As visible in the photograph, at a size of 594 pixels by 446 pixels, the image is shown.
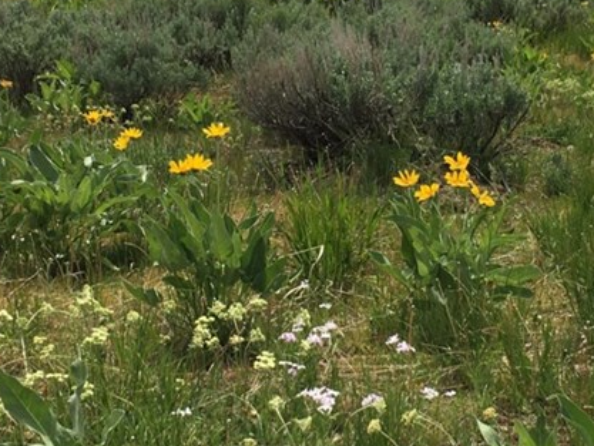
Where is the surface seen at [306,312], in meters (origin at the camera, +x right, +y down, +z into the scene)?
(0.03, 0.27, 2.98)

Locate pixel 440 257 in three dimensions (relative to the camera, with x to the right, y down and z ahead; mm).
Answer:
(450, 108, 3073)

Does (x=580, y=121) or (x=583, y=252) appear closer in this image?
(x=583, y=252)

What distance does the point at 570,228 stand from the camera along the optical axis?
3.71 m

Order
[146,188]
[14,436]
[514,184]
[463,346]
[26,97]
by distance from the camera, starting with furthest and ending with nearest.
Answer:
1. [26,97]
2. [514,184]
3. [146,188]
4. [463,346]
5. [14,436]

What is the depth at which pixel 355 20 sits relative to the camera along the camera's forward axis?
700cm

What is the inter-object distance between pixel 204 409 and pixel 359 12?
5.50m

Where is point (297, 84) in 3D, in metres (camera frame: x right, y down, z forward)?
(0.01, -0.72, 5.35)

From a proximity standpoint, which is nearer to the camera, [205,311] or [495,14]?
[205,311]

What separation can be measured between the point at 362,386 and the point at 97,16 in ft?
18.9

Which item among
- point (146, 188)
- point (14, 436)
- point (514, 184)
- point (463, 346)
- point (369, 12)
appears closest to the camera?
point (14, 436)

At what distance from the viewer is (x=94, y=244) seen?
12.3 ft

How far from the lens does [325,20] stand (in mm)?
7310

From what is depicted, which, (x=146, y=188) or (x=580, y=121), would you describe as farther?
(x=580, y=121)

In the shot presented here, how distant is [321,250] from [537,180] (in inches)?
71.7

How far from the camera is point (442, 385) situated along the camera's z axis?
108 inches

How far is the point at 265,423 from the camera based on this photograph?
2.34 m

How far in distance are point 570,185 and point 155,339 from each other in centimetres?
247

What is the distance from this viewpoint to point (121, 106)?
20.9ft

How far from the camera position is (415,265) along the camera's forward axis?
10.1 feet

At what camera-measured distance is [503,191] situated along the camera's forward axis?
473 cm

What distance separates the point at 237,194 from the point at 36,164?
1120 mm

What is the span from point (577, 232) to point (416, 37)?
2.69 m
